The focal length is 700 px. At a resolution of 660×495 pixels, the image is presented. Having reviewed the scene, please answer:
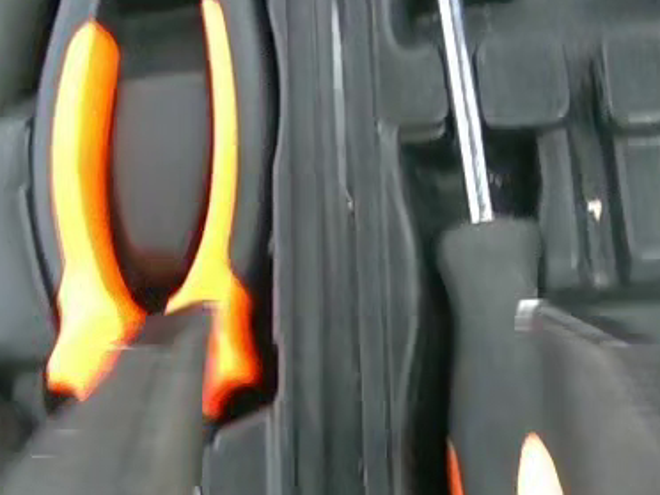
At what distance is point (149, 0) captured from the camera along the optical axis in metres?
0.17

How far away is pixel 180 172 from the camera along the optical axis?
0.493 feet

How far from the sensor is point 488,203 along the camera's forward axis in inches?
5.29

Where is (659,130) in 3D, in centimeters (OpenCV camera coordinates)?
(6.0, -2.1, 13.0)

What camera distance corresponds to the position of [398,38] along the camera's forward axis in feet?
0.48

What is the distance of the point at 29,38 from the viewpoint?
164 mm

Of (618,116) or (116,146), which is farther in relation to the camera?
(116,146)

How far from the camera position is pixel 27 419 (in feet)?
0.47

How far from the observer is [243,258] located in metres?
0.14

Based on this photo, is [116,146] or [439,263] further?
[116,146]

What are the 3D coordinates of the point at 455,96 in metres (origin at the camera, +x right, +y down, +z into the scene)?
(0.024, -0.030, 0.140)

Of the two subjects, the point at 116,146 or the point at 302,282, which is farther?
the point at 116,146

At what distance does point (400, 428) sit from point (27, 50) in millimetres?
121

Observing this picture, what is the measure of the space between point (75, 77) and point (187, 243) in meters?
0.05

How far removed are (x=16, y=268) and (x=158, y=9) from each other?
0.223 feet

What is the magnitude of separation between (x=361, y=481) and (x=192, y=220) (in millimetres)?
64

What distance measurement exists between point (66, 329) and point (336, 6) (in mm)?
84

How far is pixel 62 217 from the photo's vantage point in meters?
0.14

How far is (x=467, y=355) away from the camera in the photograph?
124 mm

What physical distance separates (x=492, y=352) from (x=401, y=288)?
20mm

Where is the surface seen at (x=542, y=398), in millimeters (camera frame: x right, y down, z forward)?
(36, 26, 119)
